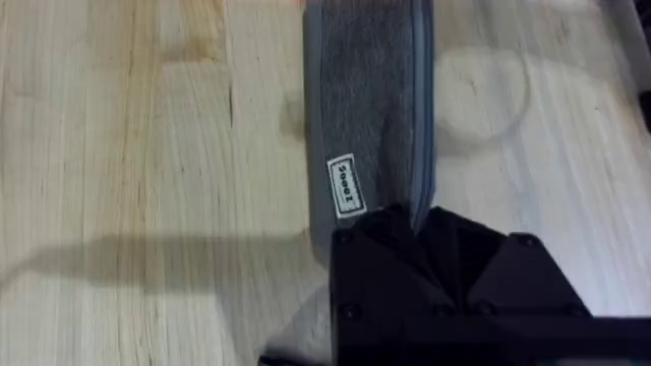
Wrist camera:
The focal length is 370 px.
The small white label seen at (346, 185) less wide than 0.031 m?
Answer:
yes
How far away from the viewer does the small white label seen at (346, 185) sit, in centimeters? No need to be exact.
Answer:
23 cm.
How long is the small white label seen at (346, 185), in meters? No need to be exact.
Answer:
I make the small white label seen at (346, 185) about 0.04 m.
